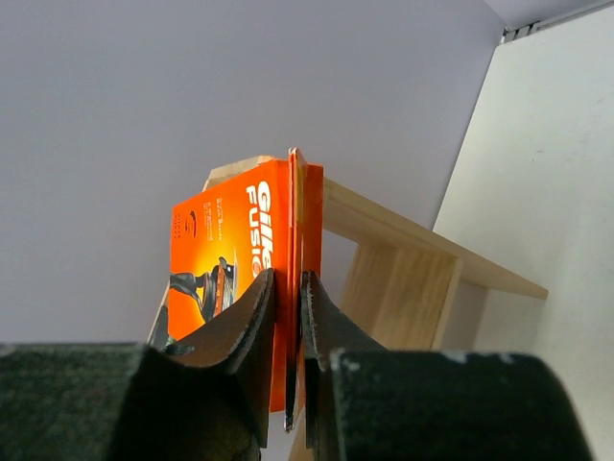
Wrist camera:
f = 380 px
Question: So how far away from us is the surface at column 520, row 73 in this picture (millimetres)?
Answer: 734

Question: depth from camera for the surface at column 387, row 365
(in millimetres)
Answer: 33

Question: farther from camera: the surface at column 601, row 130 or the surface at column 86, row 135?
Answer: surface at column 601, row 130

